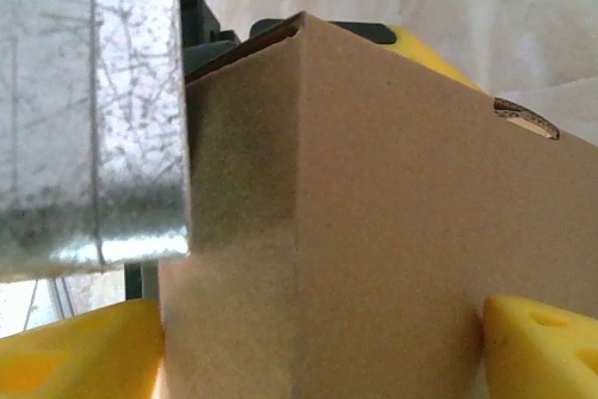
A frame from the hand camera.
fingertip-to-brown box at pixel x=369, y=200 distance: 3 cm
